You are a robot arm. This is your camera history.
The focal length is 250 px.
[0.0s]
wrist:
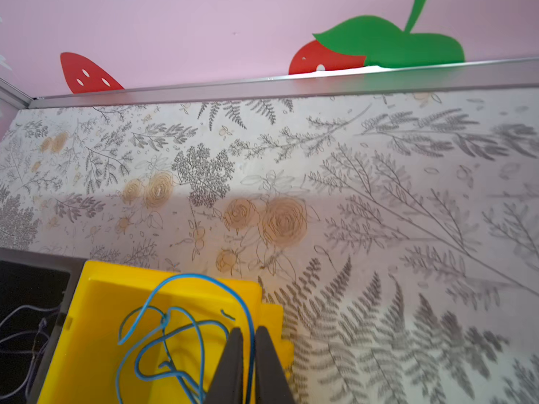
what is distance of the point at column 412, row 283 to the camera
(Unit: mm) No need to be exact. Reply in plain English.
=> The point at column 412, row 283 lies at roughly 158 mm from the camera.
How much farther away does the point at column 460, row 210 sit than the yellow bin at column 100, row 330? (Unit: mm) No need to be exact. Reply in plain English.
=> The front-to-back separation from the yellow bin at column 100, row 330 back to the point at column 460, row 210 is 22 mm.
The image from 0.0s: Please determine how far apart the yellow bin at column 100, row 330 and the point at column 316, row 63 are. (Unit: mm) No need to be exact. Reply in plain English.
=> The estimated distance from the point at column 316, row 63 to the yellow bin at column 100, row 330 is 275 mm.
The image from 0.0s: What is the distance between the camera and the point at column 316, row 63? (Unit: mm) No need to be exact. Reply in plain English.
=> The camera is separated from the point at column 316, row 63 by 250 mm.
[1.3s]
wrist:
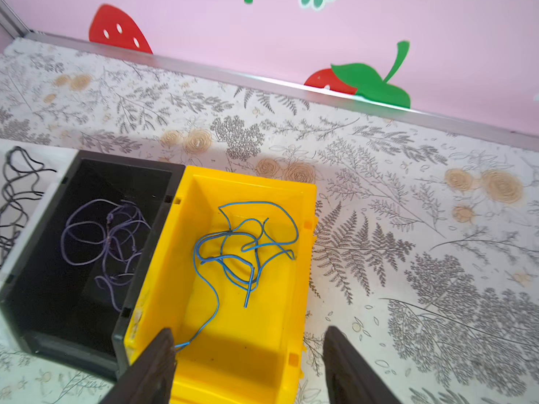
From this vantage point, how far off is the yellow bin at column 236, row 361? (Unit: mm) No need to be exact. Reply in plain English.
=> The range from the camera to the yellow bin at column 236, row 361 is 225 mm.
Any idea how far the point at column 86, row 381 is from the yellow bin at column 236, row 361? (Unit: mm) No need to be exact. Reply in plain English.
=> Taking depth into account, the point at column 86, row 381 and the yellow bin at column 236, row 361 are 149 mm apart.
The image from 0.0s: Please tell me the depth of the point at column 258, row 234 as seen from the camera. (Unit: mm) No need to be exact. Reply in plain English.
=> From where the picture was taken, the point at column 258, row 234 is about 201 mm away.
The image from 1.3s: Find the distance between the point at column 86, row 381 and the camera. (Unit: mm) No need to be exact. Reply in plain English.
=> The camera's distance to the point at column 86, row 381 comes out to 222 mm.
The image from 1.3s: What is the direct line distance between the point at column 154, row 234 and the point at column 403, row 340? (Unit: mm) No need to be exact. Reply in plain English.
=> The actual distance between the point at column 154, row 234 and the point at column 403, row 340 is close to 238 mm.
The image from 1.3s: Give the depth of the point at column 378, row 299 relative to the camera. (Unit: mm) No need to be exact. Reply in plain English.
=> Seen from the camera, the point at column 378, row 299 lies at a depth of 246 mm.
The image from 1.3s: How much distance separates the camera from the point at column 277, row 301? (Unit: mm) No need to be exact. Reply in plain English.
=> Seen from the camera, the point at column 277, row 301 lies at a depth of 245 mm.
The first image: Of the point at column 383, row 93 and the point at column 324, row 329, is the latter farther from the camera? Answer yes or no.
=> no
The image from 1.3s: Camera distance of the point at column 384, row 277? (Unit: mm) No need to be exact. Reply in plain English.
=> The range from the camera to the point at column 384, row 277 is 254 mm.
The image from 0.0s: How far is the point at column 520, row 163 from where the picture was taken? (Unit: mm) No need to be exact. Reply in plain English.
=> Measured from the camera, the point at column 520, row 163 is 162 mm away.
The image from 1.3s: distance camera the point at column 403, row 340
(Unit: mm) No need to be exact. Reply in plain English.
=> The camera's distance to the point at column 403, row 340 comes out to 232 mm.
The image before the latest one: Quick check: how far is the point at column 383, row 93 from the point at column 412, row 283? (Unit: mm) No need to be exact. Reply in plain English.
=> The vector from the point at column 383, row 93 to the point at column 412, row 283 has a length of 140 mm.
